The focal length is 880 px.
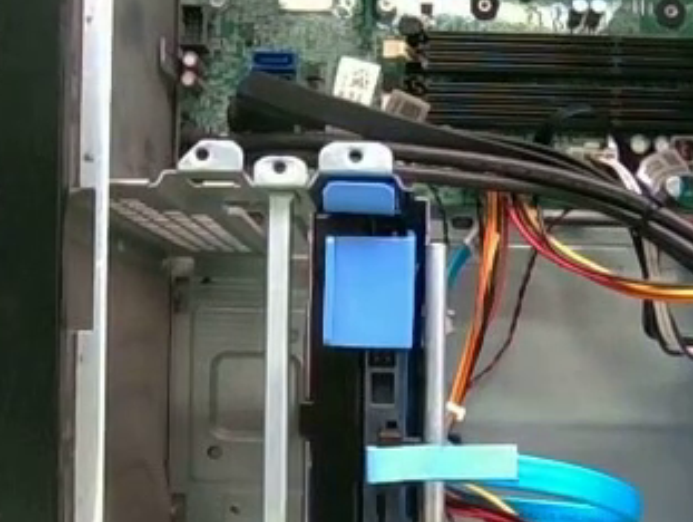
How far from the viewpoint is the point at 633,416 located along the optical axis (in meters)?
0.356

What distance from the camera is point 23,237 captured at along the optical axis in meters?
0.197

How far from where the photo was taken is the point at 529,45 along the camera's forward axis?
352 mm

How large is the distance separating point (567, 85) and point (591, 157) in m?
0.037

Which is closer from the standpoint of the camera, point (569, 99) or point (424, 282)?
point (424, 282)

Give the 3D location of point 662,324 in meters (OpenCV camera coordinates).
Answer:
(0.110, 0.022, 0.300)

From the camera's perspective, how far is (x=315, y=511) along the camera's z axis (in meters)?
0.208

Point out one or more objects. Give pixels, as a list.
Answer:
- light blue flat cable (535, 482)
- cage (268, 489)

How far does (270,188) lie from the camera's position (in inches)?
8.49

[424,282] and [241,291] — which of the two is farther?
[241,291]

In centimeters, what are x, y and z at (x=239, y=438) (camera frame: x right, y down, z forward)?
(-4.3, 7.3, 35.9)

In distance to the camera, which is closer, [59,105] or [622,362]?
[59,105]

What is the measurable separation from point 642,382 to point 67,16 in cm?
26.1

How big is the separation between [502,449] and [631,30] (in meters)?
0.225

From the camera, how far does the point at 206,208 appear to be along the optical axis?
9.79 inches

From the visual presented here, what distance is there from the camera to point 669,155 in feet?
1.086

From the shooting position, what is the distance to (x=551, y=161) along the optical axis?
29.2 cm

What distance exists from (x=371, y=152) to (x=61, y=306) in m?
0.078
